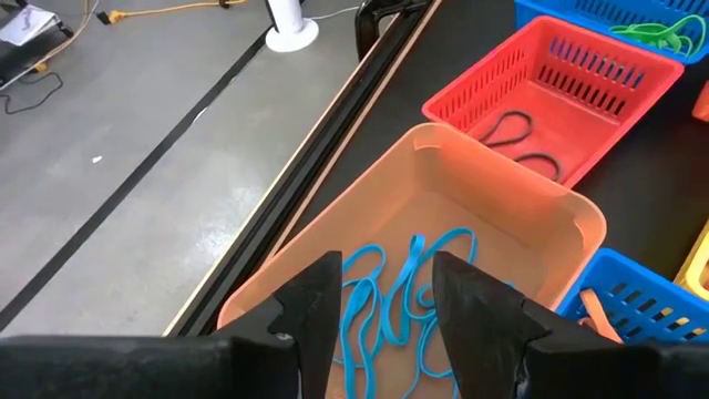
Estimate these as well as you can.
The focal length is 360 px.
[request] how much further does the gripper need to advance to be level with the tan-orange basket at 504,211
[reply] 132 millimetres
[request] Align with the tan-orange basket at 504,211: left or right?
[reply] Right
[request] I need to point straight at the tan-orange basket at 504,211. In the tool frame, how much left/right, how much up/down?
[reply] 90 millimetres right / 33 millimetres down
